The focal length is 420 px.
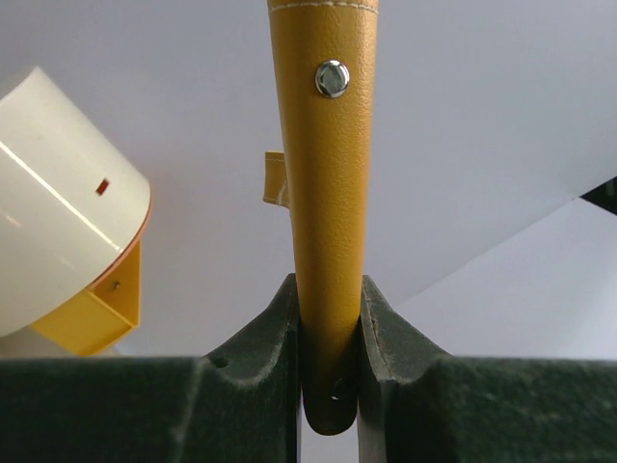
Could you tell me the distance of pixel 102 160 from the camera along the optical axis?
0.451m

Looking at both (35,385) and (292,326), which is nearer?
(35,385)

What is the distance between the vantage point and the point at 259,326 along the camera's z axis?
0.313 feet

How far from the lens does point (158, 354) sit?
78.2cm

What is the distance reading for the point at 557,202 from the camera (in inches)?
33.51

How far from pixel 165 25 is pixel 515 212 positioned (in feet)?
2.327

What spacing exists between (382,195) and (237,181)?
25.2cm

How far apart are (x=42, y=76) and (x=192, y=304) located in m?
0.434

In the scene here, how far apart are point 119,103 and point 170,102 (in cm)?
6.7

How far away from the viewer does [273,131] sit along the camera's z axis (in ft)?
2.170

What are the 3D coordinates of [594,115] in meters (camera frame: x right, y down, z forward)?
(0.556, -0.226, 0.776)

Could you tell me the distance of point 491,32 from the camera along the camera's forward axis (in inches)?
25.80

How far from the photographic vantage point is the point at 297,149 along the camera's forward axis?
0.085m

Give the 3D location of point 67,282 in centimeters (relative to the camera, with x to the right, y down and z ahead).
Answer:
(-23.3, 4.9, 41.9)

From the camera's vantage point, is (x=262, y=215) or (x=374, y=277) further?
(x=374, y=277)

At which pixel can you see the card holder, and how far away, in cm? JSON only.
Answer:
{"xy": [328, 193], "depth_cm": 8.7}

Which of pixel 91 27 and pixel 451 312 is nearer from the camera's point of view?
pixel 91 27

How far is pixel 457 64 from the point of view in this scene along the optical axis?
0.667 m
